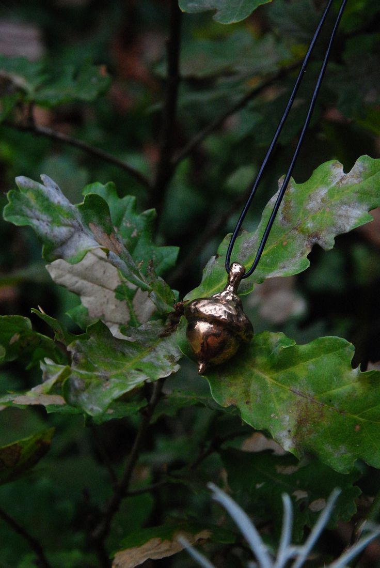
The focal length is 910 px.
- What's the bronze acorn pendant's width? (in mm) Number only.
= 22
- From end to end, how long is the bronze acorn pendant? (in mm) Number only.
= 36
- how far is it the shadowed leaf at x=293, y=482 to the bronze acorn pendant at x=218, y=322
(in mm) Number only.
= 96
